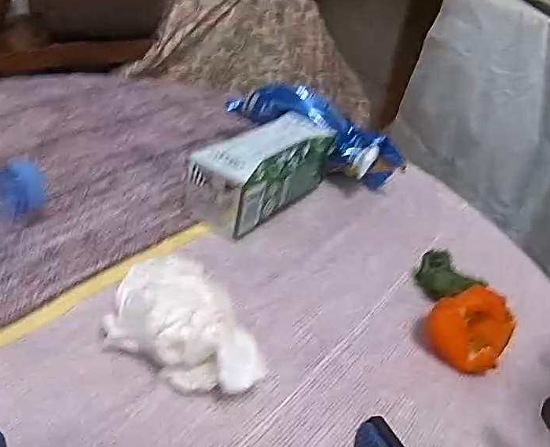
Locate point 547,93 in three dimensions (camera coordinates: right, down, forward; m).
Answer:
(0.448, -0.221, 0.674)

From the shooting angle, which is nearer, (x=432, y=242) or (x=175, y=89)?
(x=432, y=242)

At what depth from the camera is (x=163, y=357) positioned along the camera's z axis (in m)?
0.196

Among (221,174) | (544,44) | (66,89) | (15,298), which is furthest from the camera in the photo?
(544,44)

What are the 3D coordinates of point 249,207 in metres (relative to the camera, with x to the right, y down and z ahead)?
(-0.015, -0.010, 0.294)

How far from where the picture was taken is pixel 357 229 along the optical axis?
1.155 feet

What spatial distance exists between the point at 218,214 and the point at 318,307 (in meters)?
0.086

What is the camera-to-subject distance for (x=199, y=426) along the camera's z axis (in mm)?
190

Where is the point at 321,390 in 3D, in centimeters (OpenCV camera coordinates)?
(2.4, 7.9, 22.2)

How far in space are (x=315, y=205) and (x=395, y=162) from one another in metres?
0.076

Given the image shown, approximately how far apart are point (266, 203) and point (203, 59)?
1.907 ft

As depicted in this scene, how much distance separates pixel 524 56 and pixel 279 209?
617 mm

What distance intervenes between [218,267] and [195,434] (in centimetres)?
11.3

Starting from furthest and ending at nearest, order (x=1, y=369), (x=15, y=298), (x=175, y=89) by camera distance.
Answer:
(x=175, y=89) > (x=15, y=298) > (x=1, y=369)

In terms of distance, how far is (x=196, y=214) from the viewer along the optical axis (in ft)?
1.027

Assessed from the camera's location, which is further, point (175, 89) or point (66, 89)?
point (175, 89)

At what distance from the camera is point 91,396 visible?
0.188 meters

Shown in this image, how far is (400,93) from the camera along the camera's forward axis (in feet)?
3.852

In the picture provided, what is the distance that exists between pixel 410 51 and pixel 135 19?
2.315 feet

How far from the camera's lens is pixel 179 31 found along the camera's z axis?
0.762 m

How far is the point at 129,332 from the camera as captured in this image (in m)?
0.205

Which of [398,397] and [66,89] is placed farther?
[66,89]

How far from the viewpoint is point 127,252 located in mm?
274
